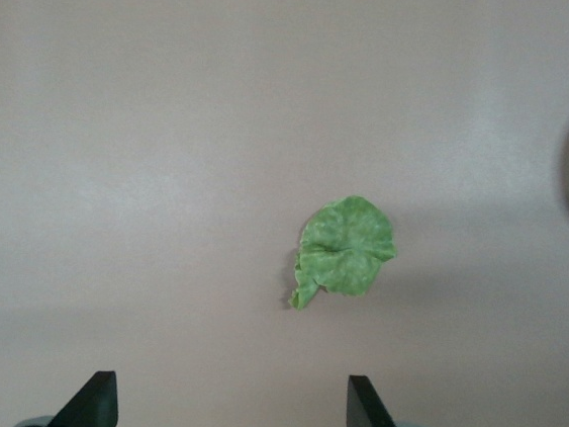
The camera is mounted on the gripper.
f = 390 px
[INFO] TCP to the green lettuce along tool axis: 27.3 cm
[INFO] the green lettuce lateral offset from jaws: Right: 10.7 cm
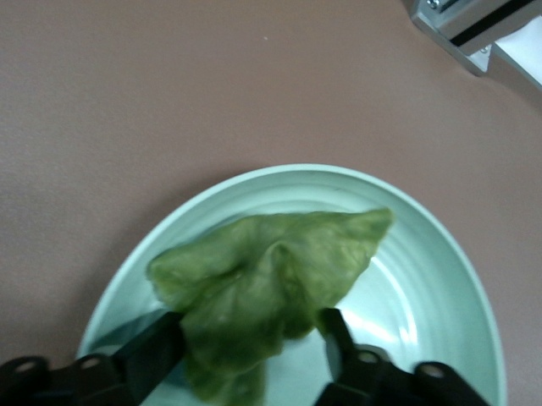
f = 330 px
[INFO] TCP to the pale mint plate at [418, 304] along tool axis: 2.8 cm
[INFO] the pale mint plate lateral offset from jaws: Right: 9.5 cm
